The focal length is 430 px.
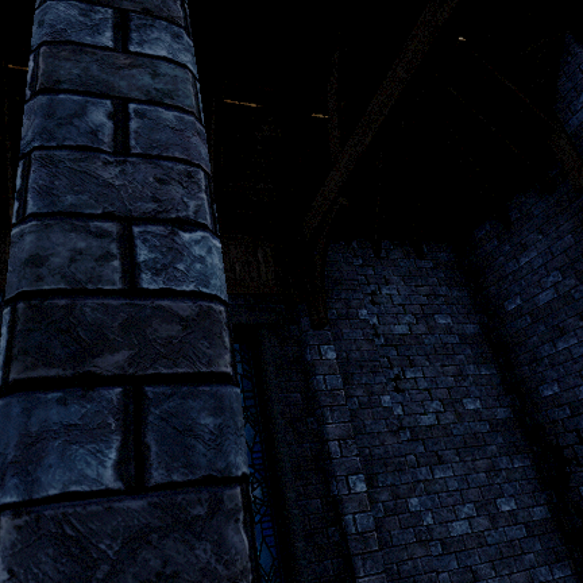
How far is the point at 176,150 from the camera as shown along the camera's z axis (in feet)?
3.87

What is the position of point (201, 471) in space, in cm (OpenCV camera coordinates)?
(-17, 34, 78)

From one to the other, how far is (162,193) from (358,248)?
7200 mm

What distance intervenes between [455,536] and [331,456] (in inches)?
82.2

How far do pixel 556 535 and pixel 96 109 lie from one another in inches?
322

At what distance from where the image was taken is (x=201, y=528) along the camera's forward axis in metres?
0.73

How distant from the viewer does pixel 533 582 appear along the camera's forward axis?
6.03 meters

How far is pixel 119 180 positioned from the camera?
1.06 metres

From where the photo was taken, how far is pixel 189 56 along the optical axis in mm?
1449

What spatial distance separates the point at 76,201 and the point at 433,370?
711 centimetres

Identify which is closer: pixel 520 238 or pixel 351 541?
pixel 351 541

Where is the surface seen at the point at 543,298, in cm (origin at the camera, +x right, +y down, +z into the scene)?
(402, 17, 735)

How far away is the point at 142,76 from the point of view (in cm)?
128

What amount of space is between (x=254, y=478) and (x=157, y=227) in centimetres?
553

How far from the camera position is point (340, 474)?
18.9 ft

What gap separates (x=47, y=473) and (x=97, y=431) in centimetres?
10

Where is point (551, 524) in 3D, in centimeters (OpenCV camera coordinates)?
(394, 357, 661)

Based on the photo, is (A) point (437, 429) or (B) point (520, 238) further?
(B) point (520, 238)

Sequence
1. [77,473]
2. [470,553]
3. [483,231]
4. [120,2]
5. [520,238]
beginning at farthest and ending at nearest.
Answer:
[483,231] → [520,238] → [470,553] → [120,2] → [77,473]

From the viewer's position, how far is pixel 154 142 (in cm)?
116

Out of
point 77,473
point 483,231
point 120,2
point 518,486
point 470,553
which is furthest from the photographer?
point 483,231

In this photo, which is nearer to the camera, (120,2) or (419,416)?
(120,2)

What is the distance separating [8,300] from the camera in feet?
2.81
